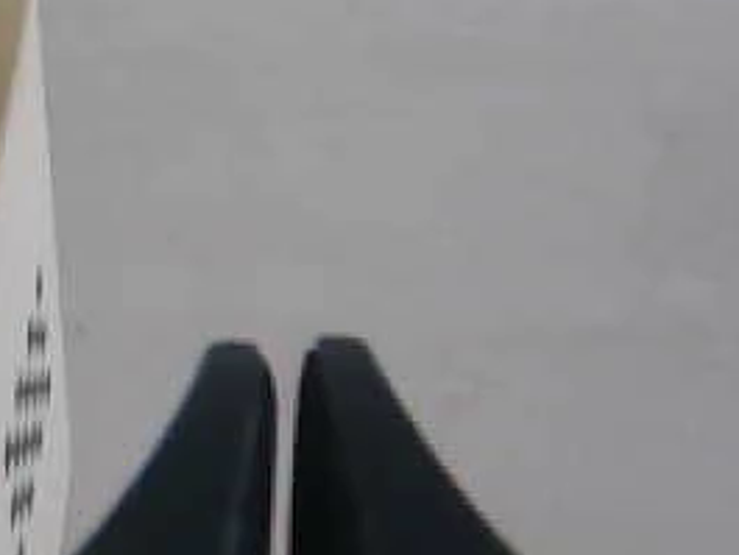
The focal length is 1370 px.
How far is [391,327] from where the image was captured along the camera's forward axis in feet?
1.213

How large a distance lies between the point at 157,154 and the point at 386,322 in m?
0.099

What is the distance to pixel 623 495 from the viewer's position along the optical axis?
33.4cm

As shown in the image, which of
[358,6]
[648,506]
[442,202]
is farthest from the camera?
[358,6]

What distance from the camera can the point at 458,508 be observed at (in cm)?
9.1

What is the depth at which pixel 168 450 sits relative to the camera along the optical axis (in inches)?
3.81

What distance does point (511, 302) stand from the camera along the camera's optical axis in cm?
37.8

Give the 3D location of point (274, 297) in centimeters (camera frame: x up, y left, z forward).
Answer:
(-0.5, 2.6, 37.8)

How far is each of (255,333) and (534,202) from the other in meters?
0.096

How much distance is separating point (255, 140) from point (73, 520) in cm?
14.5

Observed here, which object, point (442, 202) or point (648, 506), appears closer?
point (648, 506)

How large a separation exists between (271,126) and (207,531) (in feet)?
1.157

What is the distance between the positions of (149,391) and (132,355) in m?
0.013

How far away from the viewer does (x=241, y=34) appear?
471mm

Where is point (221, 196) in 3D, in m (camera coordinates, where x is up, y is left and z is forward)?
(0.024, 0.044, 0.408)

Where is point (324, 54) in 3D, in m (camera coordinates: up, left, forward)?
(0.076, 0.015, 0.463)

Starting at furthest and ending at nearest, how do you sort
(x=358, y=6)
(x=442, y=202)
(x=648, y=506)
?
1. (x=358, y=6)
2. (x=442, y=202)
3. (x=648, y=506)

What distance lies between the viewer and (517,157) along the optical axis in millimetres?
423

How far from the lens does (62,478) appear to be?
0.320 m

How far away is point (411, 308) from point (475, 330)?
1.8 cm

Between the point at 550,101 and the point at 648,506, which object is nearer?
the point at 648,506

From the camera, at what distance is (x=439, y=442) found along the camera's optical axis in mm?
344
